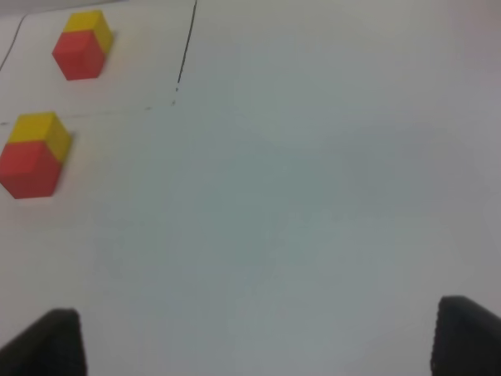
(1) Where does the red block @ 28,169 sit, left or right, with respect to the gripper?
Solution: Left
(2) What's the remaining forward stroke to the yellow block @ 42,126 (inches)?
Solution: 15.4 in
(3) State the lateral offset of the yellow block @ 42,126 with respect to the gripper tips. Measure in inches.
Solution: Left: 7.1 in
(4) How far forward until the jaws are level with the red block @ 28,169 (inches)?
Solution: 13.8 in
